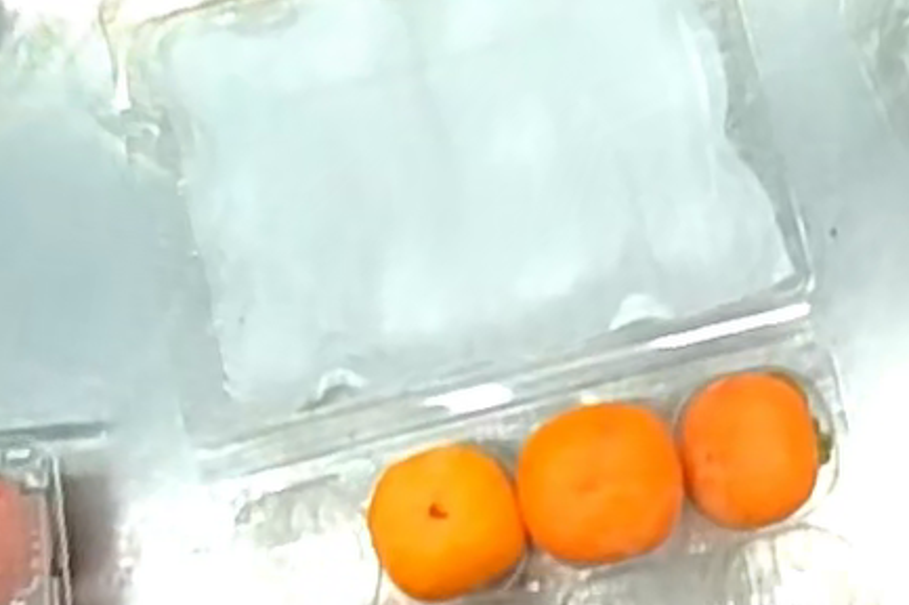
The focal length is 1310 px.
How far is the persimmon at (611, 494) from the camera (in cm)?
44.2
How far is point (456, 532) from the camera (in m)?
0.430
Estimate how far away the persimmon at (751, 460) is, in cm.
43.7
